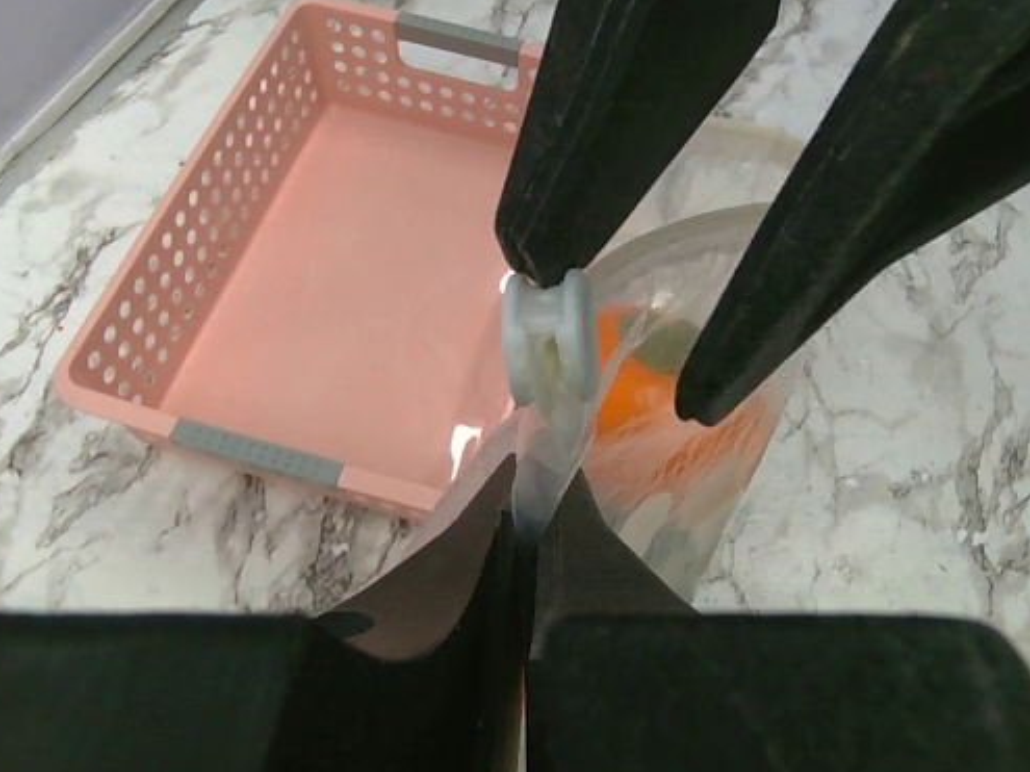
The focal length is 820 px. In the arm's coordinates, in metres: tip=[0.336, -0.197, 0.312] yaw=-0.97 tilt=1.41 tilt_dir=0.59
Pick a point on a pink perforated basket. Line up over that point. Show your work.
Pink perforated basket: pixel (292, 327)
Spot straight below the gripper: (536, 472)
Offset right in the image ≈ -0.142 m
Offset up in the image ≈ 0.211 m
Image right, in the arm's axes = (cos(yaw), sin(yaw)) = (cos(-0.97), sin(-0.97)) = (0.565, -0.825)
Image up, in the arm's axes = (-sin(yaw), cos(yaw)) = (0.825, 0.565)
Move = offset right · image right + offset up · image up = -0.142 · (0.565, -0.825) + 0.211 · (0.825, 0.565) = (0.094, 0.236) m
Target = tip + move = (0.336, -0.197) + (0.094, 0.236) = (0.430, 0.039) m
Distance to move = √(0.094² + 0.236²) = 0.254 m
Lined up before the move (within 0.02 m)? 0.254 ≥ 0.02, so no
